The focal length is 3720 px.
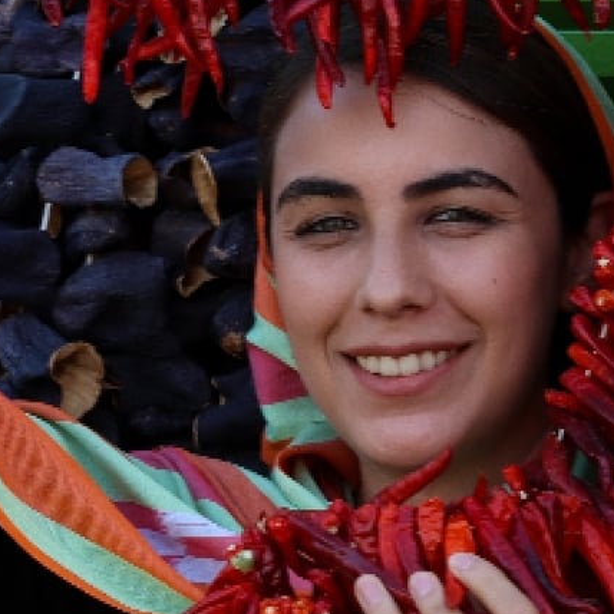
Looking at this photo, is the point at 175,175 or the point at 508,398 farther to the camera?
the point at 175,175

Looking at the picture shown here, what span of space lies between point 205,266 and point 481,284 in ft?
3.23

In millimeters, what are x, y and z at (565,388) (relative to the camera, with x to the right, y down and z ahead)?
(207, 65, 2976)

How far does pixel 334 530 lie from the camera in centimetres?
274

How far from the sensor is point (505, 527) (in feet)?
8.91

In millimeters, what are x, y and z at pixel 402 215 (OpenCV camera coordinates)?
(85, -81, 3314)

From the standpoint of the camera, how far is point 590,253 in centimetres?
363

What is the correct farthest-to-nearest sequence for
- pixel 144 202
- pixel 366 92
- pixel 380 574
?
pixel 144 202 → pixel 366 92 → pixel 380 574

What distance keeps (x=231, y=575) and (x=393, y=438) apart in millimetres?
652

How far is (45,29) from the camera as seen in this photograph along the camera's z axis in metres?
4.29

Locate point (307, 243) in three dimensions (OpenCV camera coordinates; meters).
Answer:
(0.00, -0.06, 3.46)

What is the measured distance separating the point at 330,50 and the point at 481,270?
0.41m

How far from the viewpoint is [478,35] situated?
11.4 ft

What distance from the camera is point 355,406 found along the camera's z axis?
11.3 ft

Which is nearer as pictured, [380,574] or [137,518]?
[380,574]

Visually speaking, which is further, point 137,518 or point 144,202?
point 144,202

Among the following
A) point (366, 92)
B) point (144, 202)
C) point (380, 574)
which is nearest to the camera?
point (380, 574)

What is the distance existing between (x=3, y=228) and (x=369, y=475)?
2.43 ft

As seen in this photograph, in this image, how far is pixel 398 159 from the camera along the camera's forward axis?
3319mm

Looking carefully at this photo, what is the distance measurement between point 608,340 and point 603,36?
1265 millimetres

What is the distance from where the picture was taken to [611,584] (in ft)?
8.80

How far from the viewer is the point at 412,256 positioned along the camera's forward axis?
3.30 m

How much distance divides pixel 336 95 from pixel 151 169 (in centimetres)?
89
